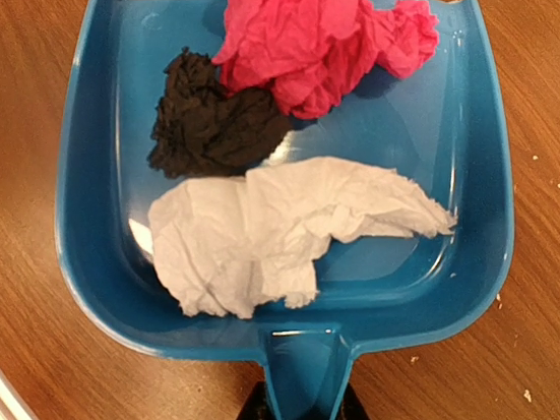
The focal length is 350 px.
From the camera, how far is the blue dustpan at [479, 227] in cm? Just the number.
8.9
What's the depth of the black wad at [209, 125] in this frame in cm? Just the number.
7.3
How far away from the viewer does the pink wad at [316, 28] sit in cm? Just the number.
6.3
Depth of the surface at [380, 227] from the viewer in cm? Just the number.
8.6
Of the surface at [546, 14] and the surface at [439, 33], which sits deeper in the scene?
surface at [546, 14]
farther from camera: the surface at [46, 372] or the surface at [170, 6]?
surface at [46, 372]
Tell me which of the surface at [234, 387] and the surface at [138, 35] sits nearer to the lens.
surface at [138, 35]
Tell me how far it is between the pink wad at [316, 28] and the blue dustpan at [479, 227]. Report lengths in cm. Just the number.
7.1
